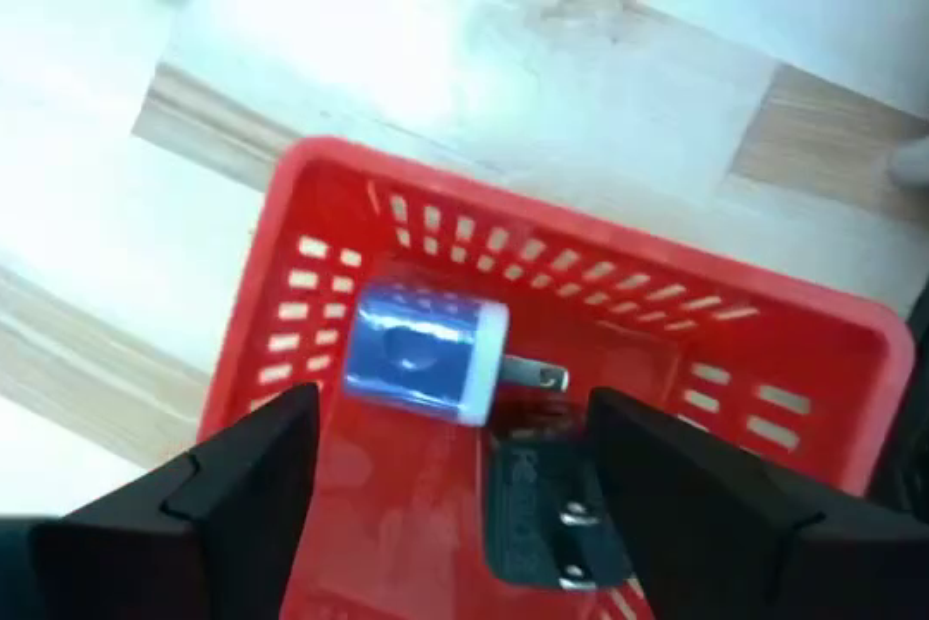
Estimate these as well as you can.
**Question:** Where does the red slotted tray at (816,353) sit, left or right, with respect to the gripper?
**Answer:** right

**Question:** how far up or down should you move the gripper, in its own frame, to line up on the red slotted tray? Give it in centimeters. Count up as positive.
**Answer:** 1.3

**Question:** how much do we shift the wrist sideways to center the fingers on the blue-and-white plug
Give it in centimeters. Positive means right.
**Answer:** -0.5

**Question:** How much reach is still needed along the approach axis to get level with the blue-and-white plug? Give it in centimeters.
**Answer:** 0.9

